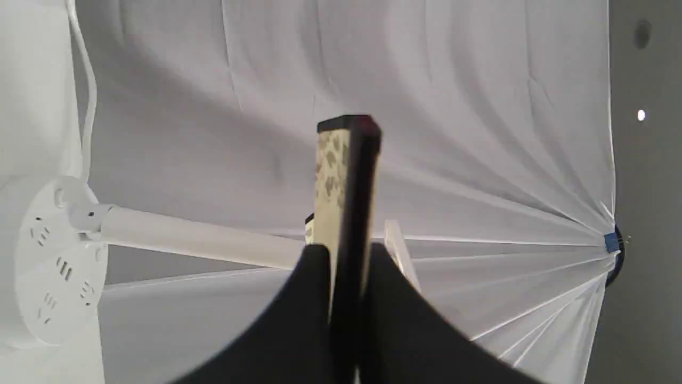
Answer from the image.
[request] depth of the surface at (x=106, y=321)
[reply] About 122.2 centimeters.
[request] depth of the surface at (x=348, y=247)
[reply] About 9.7 centimeters.
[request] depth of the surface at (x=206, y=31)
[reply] About 125.9 centimeters.
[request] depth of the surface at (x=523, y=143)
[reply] About 131.3 centimeters.
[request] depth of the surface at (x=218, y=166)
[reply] About 126.2 centimeters.
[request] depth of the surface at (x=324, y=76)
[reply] About 128.8 centimeters.
